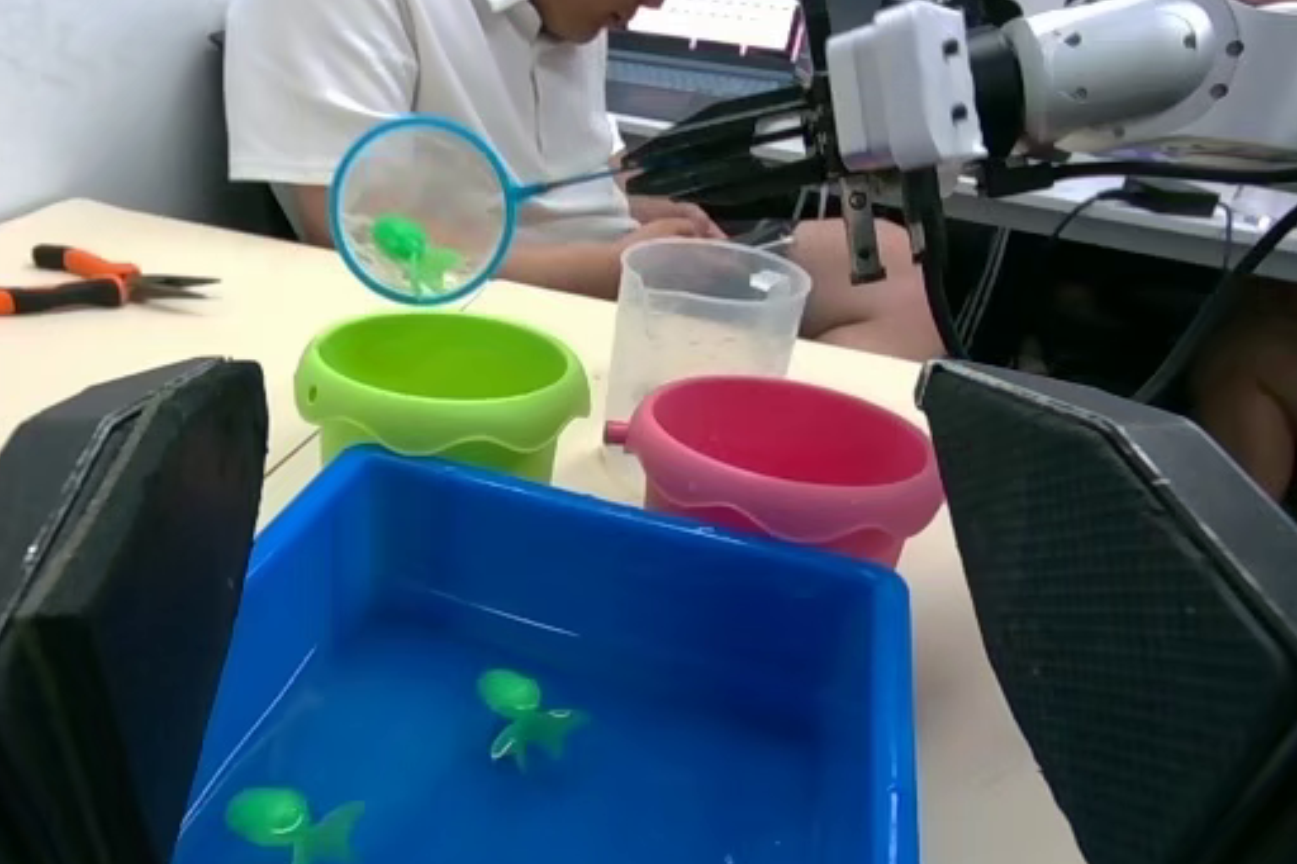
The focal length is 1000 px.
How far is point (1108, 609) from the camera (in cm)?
6.9
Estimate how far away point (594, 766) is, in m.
0.314
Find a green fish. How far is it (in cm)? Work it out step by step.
Position in the image: (269, 817)
Opposite edges: (242, 837), (351, 858)
Span in the image = sqrt((351 - 242)^2 + (858 - 837)^2) = 111 px
Physical span: about 3.0 cm
Distance = focal length * physical span / span in the image = 1000 * 3.0 / 111 = 27.0 cm
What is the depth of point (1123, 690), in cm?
6.8
